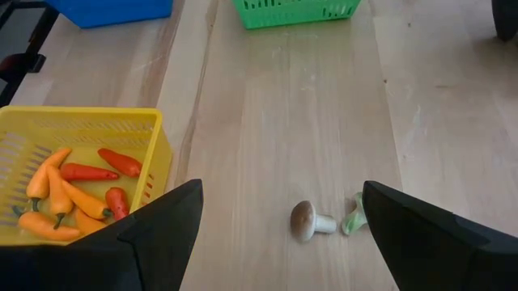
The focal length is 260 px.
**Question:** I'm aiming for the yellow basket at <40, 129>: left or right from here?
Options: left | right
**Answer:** left

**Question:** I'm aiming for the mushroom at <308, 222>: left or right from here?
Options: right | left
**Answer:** right

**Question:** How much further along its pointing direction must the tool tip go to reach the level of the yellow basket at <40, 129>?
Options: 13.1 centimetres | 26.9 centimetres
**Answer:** 13.1 centimetres

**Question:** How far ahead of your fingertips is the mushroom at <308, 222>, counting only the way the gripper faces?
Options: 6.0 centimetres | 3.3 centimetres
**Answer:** 6.0 centimetres

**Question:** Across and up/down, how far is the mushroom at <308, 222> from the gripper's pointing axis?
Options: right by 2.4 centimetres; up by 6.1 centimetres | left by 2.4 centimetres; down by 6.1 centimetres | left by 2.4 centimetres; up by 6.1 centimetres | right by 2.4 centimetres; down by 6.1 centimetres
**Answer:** right by 2.4 centimetres; down by 6.1 centimetres

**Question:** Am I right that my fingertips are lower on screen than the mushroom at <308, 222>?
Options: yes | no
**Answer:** no

